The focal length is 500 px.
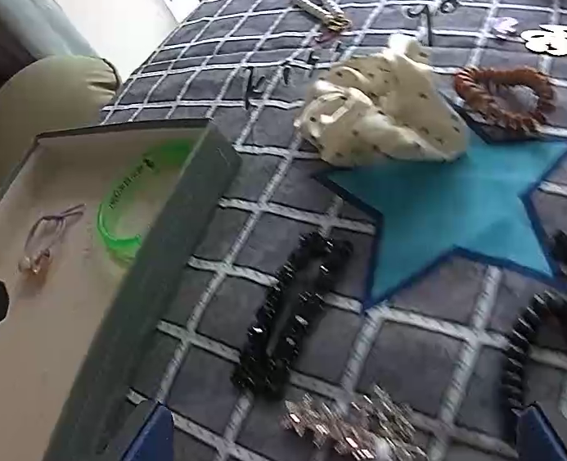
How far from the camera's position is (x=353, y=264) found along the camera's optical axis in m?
0.228

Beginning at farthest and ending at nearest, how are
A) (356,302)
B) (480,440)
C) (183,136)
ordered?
(183,136), (356,302), (480,440)

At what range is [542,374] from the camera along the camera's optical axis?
16.3cm

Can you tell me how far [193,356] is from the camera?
23.3 centimetres

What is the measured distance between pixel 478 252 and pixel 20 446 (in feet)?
0.889

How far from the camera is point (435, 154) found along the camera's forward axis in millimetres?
224

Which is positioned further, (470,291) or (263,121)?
(263,121)

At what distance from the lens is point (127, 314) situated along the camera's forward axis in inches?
9.24

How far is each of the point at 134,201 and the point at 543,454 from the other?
0.282 meters

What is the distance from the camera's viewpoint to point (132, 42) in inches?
45.40

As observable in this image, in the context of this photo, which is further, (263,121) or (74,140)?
(74,140)

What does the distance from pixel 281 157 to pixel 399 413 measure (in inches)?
6.36

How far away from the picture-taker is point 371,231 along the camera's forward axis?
23.4cm

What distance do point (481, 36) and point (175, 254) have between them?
225 millimetres

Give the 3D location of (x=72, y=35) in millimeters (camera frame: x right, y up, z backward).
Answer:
(-449, 411, -939)

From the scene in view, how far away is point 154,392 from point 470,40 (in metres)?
0.272

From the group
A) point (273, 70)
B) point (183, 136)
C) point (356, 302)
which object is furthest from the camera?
point (273, 70)

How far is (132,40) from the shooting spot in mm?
1148

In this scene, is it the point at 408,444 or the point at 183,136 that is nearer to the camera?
the point at 408,444

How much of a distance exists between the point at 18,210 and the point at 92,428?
23.0 cm

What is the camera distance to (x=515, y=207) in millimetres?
207

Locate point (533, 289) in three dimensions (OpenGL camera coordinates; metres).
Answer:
(0.099, -0.023, -0.183)

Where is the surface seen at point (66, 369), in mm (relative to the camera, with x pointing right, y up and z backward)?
(-126, -76, -263)
